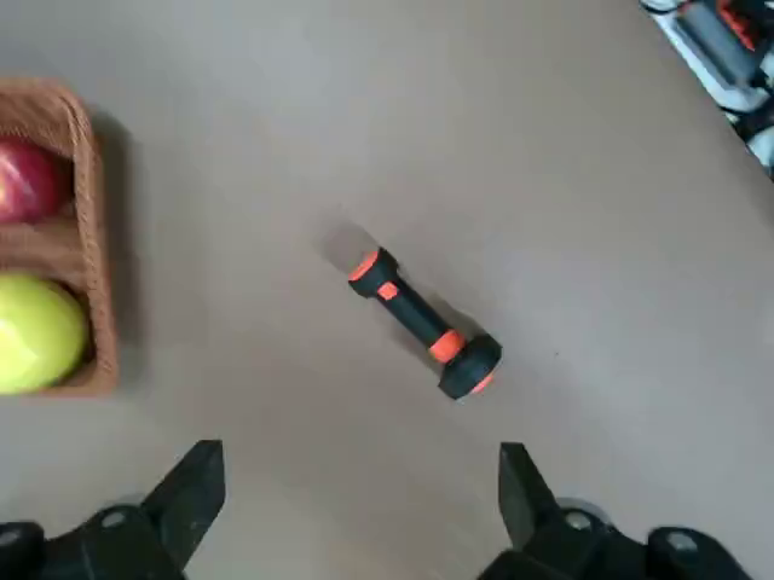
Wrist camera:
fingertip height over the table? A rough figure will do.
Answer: 35cm.
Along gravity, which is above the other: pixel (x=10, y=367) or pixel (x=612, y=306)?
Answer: Pixel (x=10, y=367).
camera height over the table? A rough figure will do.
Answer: 49cm.
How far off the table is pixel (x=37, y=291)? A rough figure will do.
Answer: 8cm.
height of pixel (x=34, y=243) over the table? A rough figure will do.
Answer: 3cm.
